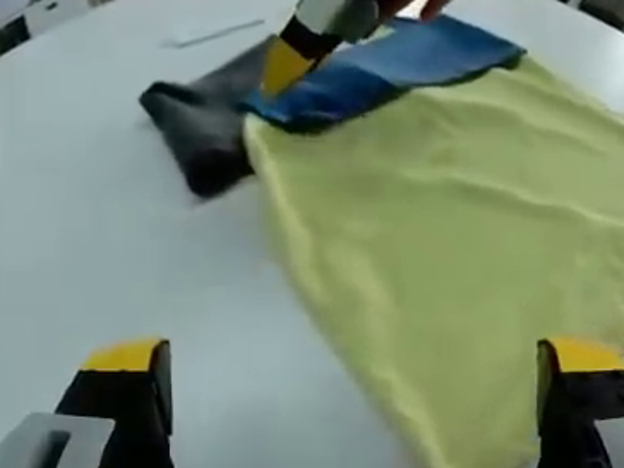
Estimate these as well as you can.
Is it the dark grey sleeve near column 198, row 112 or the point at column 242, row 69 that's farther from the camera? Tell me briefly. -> The point at column 242, row 69 is further away.
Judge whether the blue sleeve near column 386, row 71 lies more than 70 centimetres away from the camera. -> no
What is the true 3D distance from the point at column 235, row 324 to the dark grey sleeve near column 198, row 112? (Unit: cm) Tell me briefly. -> Best guess: 18 centimetres.
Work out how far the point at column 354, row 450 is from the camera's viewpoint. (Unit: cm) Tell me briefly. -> Roughly 14 centimetres.
